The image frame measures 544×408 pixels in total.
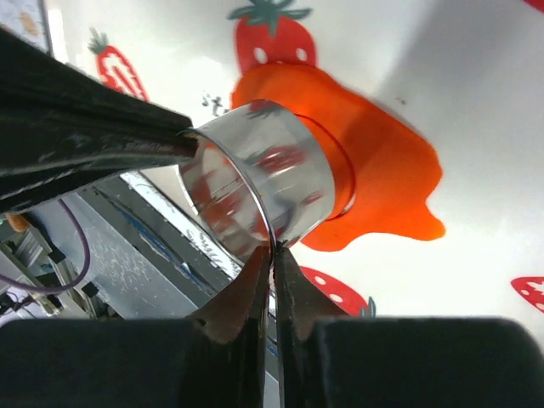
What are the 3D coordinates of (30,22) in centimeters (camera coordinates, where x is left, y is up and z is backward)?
(19.2, 14.4, -29.2)

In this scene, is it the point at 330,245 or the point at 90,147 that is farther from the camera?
the point at 330,245

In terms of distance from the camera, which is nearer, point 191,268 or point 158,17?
point 158,17

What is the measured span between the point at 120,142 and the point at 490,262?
16.0cm

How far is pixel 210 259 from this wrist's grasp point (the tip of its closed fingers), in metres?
0.21

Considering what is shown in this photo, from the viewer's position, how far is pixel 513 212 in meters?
0.14

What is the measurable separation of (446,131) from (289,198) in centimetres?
6.6

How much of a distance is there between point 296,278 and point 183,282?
0.34m

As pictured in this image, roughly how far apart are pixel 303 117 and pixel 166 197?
0.19m

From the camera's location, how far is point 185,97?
0.22 metres

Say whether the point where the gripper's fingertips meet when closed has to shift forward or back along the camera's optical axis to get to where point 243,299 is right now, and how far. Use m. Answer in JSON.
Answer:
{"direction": "back", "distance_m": 0.058}

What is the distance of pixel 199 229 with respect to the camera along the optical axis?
1.065ft

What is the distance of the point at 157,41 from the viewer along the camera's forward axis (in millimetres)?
209

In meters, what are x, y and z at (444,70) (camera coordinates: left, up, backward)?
(-0.061, 0.047, -0.128)

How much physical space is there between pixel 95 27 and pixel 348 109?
18.1cm

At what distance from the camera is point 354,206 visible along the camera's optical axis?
191 mm

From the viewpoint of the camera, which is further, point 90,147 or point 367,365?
point 90,147

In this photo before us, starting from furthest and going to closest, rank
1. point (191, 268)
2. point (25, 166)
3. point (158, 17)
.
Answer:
point (191, 268)
point (158, 17)
point (25, 166)

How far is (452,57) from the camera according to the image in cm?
12.4

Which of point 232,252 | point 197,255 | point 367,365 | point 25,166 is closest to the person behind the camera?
point 367,365

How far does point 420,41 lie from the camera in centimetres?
12.8

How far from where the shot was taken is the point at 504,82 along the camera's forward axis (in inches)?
4.70

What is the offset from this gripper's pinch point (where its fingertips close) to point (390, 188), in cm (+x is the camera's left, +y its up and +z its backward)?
(-5.5, 2.7, -2.1)

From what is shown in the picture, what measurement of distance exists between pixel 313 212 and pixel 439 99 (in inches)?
2.50

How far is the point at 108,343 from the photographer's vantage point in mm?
33

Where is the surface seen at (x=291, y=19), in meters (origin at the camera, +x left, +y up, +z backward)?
(-0.008, 0.077, -0.152)

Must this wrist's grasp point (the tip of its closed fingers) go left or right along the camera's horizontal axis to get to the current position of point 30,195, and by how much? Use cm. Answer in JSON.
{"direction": "left", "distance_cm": 9.4}
